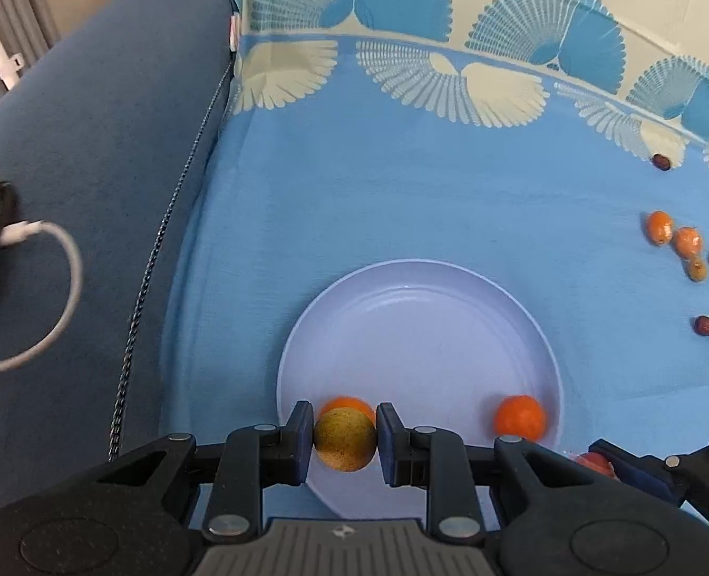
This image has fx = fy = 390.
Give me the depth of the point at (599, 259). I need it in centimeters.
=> Around 34.3 cm.
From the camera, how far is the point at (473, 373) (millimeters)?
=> That's 271 mm.
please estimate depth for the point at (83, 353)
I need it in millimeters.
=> 178 mm or so.
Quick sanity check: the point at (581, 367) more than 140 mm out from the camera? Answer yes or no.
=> yes
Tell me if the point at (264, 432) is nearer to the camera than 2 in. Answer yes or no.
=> no
